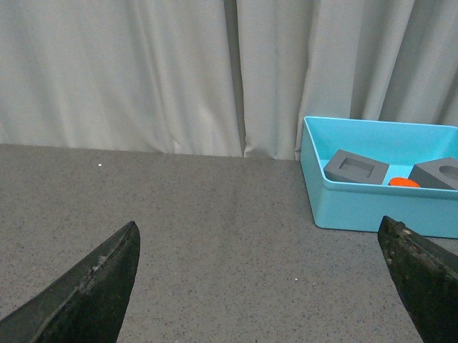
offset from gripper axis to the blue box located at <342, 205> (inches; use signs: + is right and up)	6.5, -7.5
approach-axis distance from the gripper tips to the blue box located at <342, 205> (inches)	10.9
